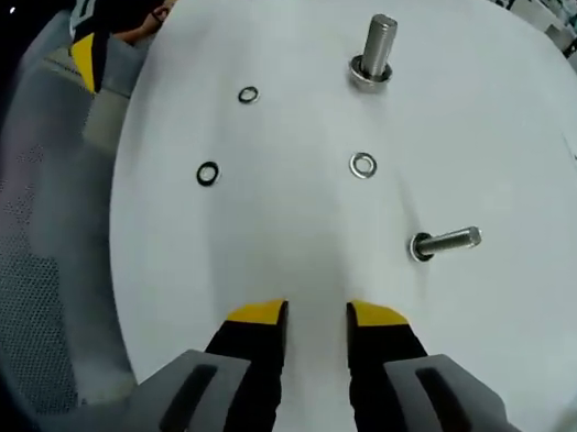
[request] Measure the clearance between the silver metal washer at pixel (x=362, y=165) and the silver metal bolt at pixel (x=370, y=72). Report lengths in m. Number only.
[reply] 0.050
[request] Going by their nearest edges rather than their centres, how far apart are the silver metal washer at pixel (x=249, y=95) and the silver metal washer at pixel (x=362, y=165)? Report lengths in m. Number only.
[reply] 0.089
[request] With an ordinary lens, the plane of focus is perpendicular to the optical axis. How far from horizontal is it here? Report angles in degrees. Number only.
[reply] 13
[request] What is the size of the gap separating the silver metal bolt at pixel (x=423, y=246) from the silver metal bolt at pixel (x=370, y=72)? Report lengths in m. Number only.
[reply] 0.109
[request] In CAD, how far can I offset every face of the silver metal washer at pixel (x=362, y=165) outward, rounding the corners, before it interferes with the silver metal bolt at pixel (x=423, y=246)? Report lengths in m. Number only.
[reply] 0.049
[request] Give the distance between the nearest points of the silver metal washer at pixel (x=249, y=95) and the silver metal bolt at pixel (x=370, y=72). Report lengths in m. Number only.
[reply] 0.073
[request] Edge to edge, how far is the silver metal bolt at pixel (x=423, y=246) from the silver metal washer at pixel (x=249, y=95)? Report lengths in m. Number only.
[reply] 0.155
